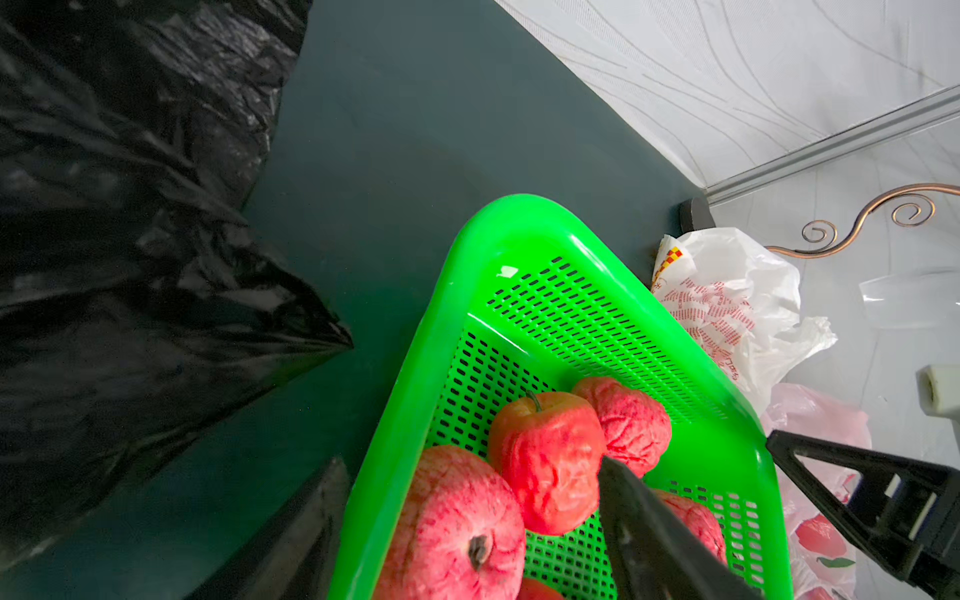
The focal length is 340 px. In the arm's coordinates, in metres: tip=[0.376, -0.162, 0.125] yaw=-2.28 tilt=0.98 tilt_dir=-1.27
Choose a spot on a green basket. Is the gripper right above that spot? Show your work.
Green basket: at (541, 315)
Spot straight below the gripper: (345, 448)
Offset right in the image ~ 0.103 m
Offset up in the image ~ 0.074 m
Image right, in the arm's axes = (cos(yaw), sin(yaw)) = (cos(-2.28), sin(-2.28)) = (-0.651, -0.759)
Image up, in the arm's axes = (-sin(yaw), cos(yaw)) = (0.759, -0.651)
Move = offset right * image right + offset up * image up = 0.103 * (-0.651, -0.759) + 0.074 * (0.759, -0.651) = (-0.011, -0.126) m
New position = tip + move = (0.376, -0.162) + (-0.011, -0.126) = (0.365, -0.288) m
Length of the move = sqrt((-0.011)**2 + (-0.126)**2) = 0.126 m
Lined up (within 0.02 m)? 0.126 >= 0.02, so no
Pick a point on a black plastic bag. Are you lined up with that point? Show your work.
Black plastic bag: at (155, 319)
Spot straight below the gripper: (345, 448)
Offset right in the image ~ -0.082 m
Offset up in the image ~ 0.043 m
Image right, in the arm's axes = (cos(yaw), sin(yaw)) = (cos(-2.28), sin(-2.28)) = (-0.651, -0.759)
Image up, in the arm's axes = (-sin(yaw), cos(yaw)) = (0.759, -0.651)
Move = offset right * image right + offset up * image up = -0.082 * (-0.651, -0.759) + 0.043 * (0.759, -0.651) = (0.086, 0.034) m
New position = tip + move = (0.376, -0.162) + (0.086, 0.034) = (0.462, -0.128) m
Length of the move = sqrt(0.086**2 + 0.034**2) = 0.092 m
Lined up (within 0.02 m)? 0.092 >= 0.02, so no
